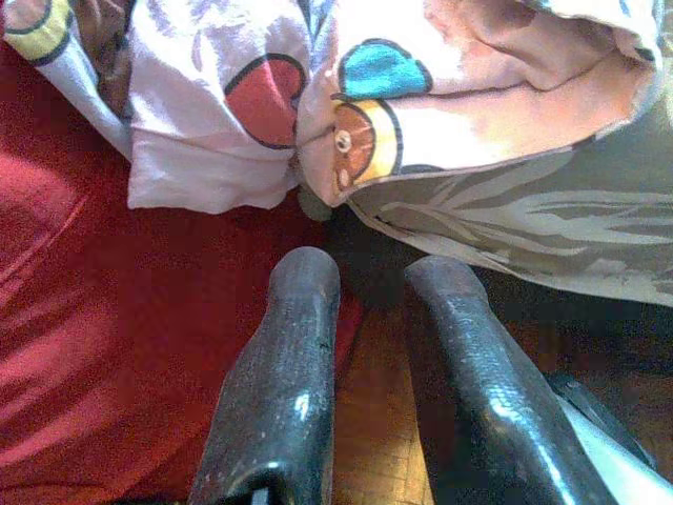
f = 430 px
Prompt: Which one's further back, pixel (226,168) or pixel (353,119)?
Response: Pixel (226,168)

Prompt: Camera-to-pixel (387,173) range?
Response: Approximately 22.4 centimeters

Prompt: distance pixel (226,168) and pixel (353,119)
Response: Approximately 9.7 centimeters

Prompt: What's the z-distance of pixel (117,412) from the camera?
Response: Approximately 34.1 centimeters

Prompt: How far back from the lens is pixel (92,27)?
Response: Approximately 26.3 centimeters

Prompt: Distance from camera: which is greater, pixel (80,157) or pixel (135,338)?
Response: Pixel (135,338)

